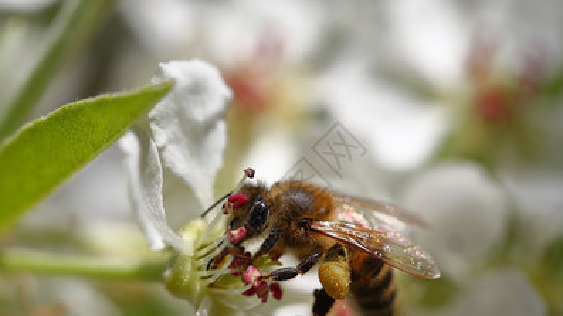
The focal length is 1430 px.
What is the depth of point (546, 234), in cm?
12.4
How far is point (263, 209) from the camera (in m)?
0.094
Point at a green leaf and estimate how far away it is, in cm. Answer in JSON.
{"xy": [53, 155], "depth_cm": 9.1}
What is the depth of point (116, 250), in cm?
11.6
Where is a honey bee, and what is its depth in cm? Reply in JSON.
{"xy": [333, 244], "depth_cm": 9.6}
